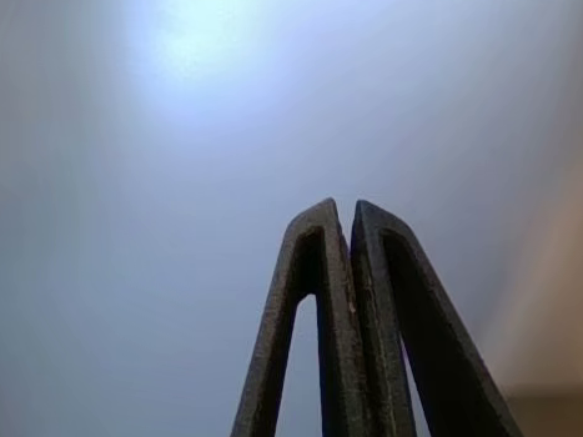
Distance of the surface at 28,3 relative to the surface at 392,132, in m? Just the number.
0.316
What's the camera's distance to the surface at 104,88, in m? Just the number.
0.638
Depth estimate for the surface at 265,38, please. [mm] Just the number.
630
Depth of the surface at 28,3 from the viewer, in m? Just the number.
0.582
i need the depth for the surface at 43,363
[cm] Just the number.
85.8
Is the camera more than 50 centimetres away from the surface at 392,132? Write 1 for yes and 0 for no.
1
